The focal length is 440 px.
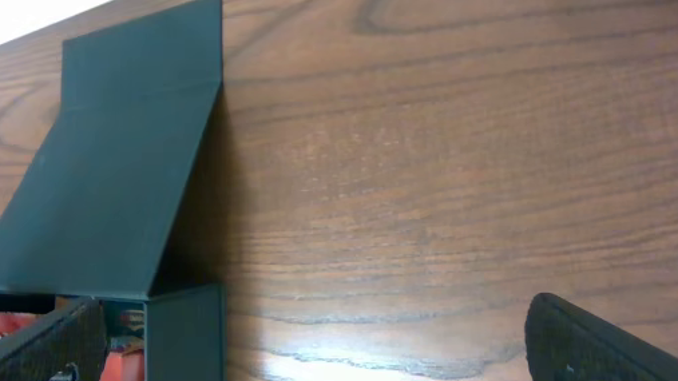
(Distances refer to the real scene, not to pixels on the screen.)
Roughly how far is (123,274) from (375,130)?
0.194 m

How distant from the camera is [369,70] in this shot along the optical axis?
306 millimetres

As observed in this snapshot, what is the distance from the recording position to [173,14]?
374 millimetres

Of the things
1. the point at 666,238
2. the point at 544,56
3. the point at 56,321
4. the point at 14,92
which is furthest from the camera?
the point at 14,92

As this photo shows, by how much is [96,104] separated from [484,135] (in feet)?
1.145

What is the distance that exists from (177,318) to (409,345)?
6.09 inches

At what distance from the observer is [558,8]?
0.872 ft

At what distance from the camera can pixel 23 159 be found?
1.442 feet

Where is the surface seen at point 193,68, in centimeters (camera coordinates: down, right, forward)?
(-10.5, -12.6, 36.1)

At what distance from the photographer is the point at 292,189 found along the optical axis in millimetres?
323

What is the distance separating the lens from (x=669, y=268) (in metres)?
0.242

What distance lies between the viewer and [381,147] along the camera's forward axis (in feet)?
0.987

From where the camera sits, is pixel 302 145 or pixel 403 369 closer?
pixel 403 369

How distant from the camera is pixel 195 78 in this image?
14.12 inches

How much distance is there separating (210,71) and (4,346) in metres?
0.317

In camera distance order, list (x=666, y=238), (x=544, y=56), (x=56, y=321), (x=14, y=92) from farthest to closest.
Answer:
(x=14, y=92), (x=544, y=56), (x=666, y=238), (x=56, y=321)

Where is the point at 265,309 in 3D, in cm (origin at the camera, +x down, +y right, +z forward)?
(8.9, -5.6, 32.7)

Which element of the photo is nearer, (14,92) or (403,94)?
(403,94)

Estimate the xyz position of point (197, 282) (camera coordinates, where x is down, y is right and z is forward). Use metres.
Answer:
(0.073, -0.113, 0.342)

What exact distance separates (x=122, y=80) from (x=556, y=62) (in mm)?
357

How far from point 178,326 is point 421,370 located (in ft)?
0.531

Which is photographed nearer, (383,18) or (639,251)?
(639,251)

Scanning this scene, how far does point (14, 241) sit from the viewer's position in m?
0.339
